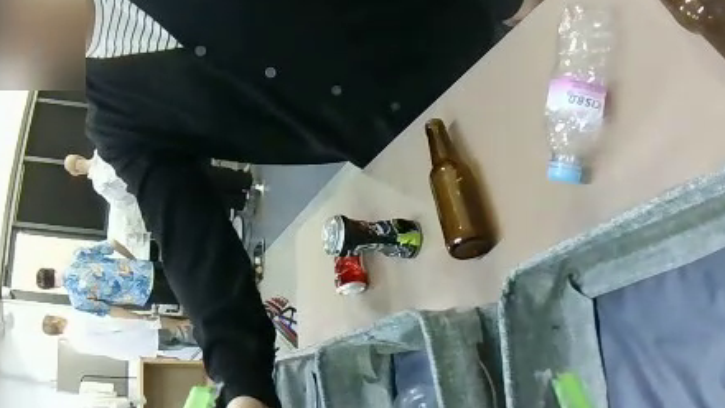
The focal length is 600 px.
Q: For a 3 centimeters opening, is the brown bottle at <460, 209> narrow enough?
A: No
Q: Need the closer of the red can at <350, 275> and the brown bottle at <460, 209> to the camera.
A: The brown bottle
Q: Camera distance of the dark can at <361, 234> (cm)?
A: 83.8 centimeters
